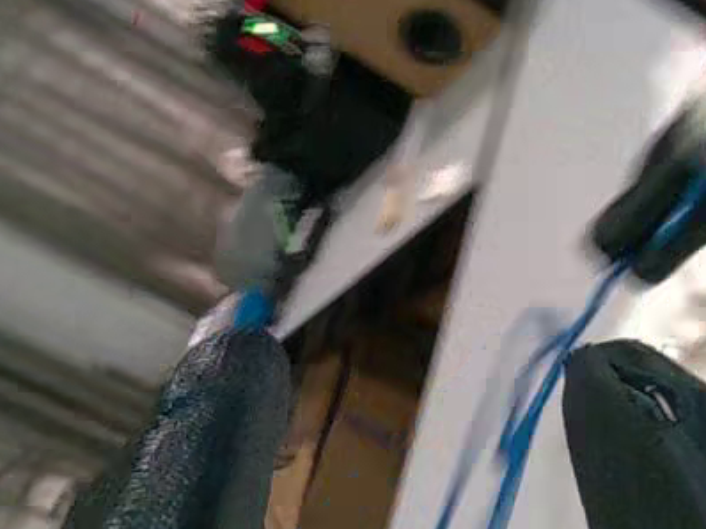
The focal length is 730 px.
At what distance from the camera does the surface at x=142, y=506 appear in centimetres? Roughly 6.0cm from the viewpoint.
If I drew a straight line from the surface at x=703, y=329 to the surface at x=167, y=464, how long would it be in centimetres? About 37.6cm.
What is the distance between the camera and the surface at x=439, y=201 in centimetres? Approximately 99.4cm.
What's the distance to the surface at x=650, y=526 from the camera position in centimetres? That's 7.0cm.
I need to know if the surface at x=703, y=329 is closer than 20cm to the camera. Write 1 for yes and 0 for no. 0
